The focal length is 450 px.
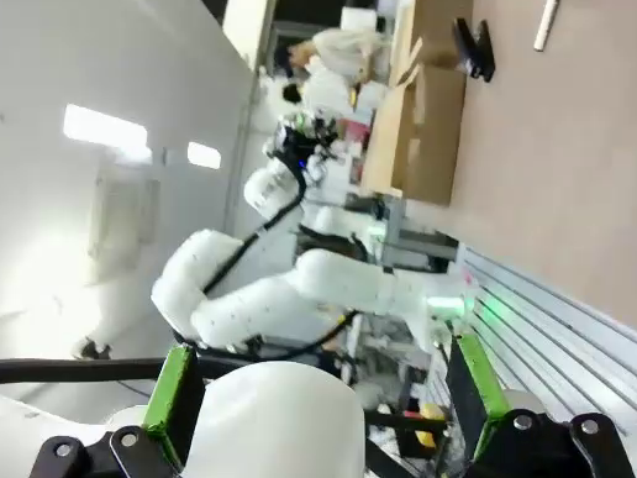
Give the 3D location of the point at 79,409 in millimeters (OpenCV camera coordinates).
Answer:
(-1762, 1277, 2856)

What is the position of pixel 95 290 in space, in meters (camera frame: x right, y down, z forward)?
(-1.561, 0.368, 2.884)

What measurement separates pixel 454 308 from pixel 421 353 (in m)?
1.827

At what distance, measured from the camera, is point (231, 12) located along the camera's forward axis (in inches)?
226.39

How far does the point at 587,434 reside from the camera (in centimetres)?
8.2

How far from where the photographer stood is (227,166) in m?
5.656

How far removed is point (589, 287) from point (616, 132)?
11.6 cm

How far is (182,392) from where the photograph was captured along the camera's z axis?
0.115m

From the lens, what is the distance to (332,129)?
1.237 metres

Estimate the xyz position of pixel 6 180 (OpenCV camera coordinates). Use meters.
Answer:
(-1.531, -0.286, 1.834)

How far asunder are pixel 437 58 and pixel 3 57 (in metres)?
1.964

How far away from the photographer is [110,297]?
122.22 inches

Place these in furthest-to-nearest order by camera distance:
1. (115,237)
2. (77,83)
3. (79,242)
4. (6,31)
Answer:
(115,237) → (79,242) → (77,83) → (6,31)

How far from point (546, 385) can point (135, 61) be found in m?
3.230

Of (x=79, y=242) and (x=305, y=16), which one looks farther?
(x=305, y=16)

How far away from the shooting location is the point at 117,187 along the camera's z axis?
300.7 cm

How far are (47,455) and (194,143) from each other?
4592mm

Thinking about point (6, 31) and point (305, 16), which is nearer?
point (6, 31)

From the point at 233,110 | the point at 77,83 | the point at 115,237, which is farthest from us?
the point at 233,110

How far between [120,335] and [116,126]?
1.648 meters

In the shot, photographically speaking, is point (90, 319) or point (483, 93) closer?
point (483, 93)

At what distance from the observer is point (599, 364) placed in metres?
0.440

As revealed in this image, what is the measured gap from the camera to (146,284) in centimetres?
373.0
